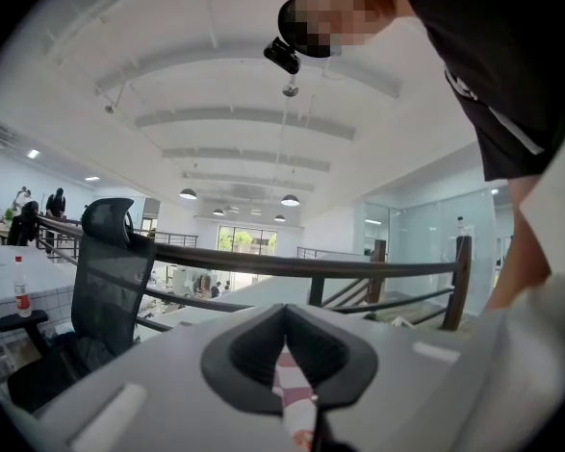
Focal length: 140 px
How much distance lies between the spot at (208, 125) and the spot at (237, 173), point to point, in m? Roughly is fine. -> 2.3 meters
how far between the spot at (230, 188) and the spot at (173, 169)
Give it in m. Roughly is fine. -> 2.3 meters
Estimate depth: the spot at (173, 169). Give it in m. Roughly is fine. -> 4.3 meters
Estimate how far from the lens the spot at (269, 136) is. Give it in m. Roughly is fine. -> 3.3 meters
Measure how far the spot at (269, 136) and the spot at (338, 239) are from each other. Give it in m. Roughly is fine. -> 3.3 meters
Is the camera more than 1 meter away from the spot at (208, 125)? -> yes
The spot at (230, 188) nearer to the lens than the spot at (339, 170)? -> no
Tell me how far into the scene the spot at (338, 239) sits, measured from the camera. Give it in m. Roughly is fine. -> 3.9 meters
